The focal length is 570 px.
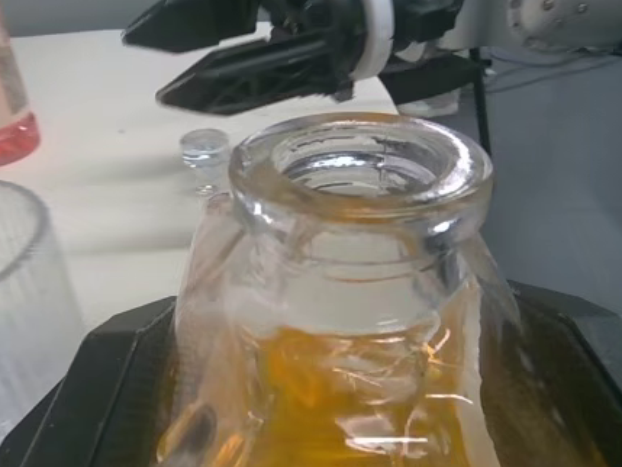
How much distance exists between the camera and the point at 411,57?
306 mm

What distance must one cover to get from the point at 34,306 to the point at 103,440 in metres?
0.095

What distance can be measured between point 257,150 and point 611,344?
5.5 centimetres

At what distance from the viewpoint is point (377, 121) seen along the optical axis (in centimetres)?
9.5

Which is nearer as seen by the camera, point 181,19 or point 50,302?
point 50,302

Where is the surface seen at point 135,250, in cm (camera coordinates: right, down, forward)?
(-8.9, 0.8, 28.8)

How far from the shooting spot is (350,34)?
267mm

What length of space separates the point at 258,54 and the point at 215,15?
2.58 inches

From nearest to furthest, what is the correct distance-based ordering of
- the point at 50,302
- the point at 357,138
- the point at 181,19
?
the point at 357,138 → the point at 50,302 → the point at 181,19

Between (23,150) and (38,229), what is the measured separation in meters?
0.271

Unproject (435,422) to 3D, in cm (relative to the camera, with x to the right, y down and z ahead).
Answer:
(1.5, 2.3, 6.9)

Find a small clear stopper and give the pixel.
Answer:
(206, 145)

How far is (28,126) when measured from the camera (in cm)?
38.7

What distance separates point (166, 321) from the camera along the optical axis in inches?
3.17

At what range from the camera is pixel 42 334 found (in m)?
0.147

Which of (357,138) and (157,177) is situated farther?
(157,177)

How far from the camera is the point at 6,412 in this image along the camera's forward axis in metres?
0.145

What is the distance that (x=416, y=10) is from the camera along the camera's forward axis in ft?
0.924
